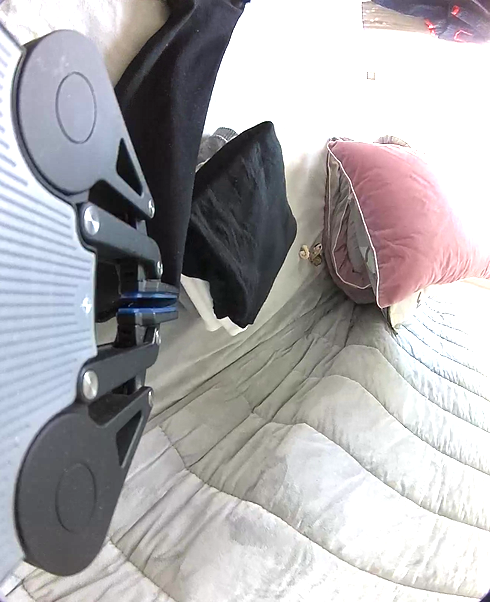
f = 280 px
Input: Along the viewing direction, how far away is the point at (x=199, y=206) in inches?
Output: Roughly 7.8 inches from the viewpoint.
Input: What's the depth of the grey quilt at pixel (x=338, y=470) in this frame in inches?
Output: It's 11.8 inches away.
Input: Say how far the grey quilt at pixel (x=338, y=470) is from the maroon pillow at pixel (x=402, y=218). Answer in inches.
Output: Just about 18.4 inches.
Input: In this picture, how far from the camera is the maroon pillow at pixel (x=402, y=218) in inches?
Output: Somewhere near 18.6 inches.
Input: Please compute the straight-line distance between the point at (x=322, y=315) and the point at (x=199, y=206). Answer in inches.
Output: They're about 22.3 inches apart.
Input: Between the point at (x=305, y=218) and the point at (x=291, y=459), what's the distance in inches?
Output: Close to 20.0 inches.
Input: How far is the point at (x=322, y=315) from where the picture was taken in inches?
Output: 27.5 inches, roughly.
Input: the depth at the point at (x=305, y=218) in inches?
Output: Depth: 24.2 inches.
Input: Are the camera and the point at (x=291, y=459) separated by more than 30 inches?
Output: Nope.
